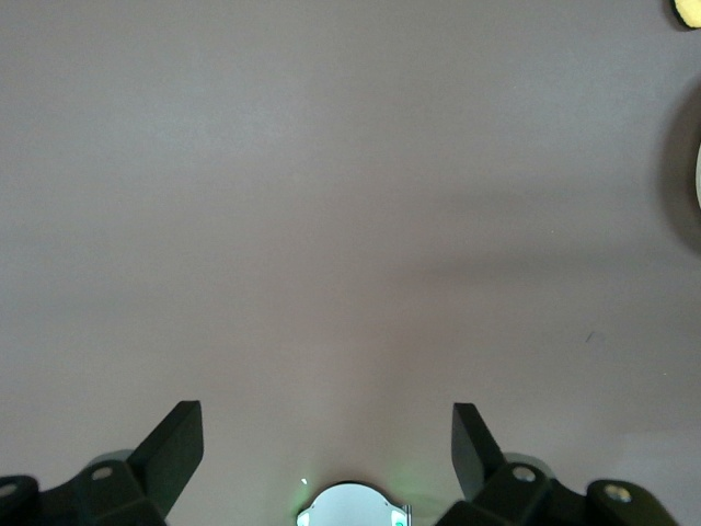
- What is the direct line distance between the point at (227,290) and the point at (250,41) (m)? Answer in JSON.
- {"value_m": 0.347}
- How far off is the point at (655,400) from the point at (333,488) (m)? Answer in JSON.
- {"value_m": 0.548}
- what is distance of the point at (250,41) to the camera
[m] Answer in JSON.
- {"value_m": 0.547}
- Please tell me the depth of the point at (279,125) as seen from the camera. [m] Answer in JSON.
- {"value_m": 0.575}
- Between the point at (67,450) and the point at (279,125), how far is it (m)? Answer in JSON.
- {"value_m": 0.664}
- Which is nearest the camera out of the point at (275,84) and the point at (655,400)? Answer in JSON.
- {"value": "point at (275,84)"}
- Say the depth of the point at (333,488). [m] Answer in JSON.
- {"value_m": 0.728}
